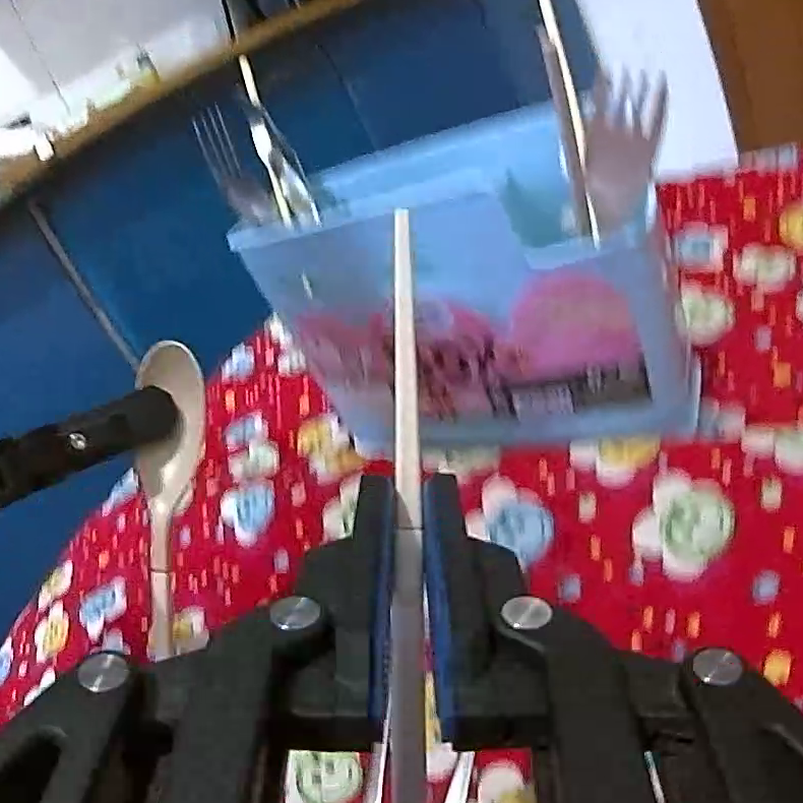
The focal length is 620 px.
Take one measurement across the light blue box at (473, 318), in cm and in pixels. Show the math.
Actual size ≈ 15.1 cm
Edge pixels: (418, 141), (512, 444)
Size in pixels = √((512 - 418)² + (444 - 141)²) = 317 px
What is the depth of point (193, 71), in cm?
68.9
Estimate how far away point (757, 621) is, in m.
0.164
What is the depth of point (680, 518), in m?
0.210
